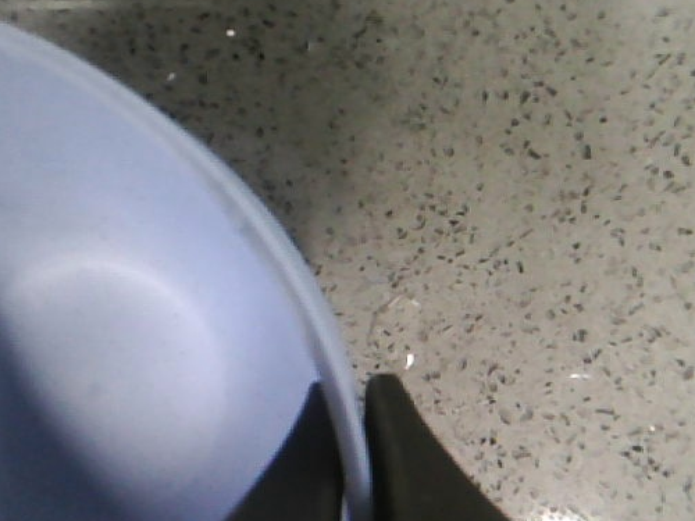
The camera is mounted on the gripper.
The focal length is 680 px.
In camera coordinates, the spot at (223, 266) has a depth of 5.3 in.
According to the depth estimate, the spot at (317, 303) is 4.8 in from the camera.
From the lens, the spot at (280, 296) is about 5.0 in away.
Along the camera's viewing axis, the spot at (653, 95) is 6.6 in out.
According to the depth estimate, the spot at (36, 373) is 5.9 in from the camera.
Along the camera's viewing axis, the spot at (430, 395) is 6.9 in out.
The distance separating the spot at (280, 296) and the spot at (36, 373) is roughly 2.4 in.
